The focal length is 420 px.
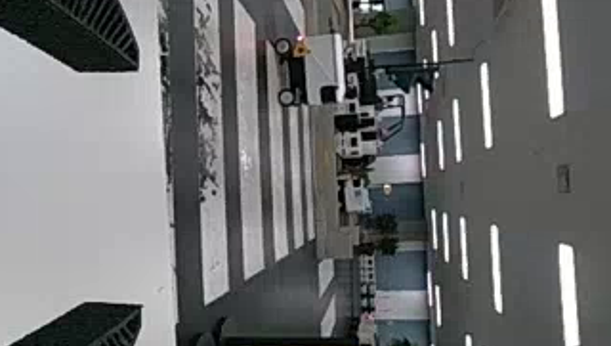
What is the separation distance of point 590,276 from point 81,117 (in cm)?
390.6

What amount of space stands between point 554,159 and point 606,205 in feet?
3.015

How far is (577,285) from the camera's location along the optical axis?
11.555 ft

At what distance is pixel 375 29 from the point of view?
43.004 feet

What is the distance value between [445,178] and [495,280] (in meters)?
4.195

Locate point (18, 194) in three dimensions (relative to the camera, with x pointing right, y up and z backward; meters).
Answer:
(-0.257, -0.019, -0.362)

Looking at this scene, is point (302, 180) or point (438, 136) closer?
point (302, 180)

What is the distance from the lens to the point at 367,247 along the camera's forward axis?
13.750 meters

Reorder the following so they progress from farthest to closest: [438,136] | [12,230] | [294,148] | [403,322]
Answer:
[403,322] → [438,136] → [294,148] → [12,230]

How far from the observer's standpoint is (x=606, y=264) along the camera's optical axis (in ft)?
10.137

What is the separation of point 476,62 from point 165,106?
581.5 cm

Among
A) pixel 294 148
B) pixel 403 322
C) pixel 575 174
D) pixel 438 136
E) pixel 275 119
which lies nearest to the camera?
pixel 575 174

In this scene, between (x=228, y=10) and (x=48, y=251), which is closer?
(x=48, y=251)

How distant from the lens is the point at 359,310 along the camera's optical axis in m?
12.727

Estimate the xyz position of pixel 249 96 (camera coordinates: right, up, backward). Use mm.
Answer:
(-479, 645, -3523)

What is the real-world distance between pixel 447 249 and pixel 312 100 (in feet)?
22.686

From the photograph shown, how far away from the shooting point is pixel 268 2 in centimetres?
434.5

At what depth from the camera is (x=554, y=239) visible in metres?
3.964

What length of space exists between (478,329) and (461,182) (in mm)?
2773

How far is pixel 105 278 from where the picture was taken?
0.471 metres

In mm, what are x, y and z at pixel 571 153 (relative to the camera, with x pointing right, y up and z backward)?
(2285, 163, -3593)

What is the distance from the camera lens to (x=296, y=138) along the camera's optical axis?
18.036 feet

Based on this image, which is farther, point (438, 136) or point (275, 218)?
point (438, 136)
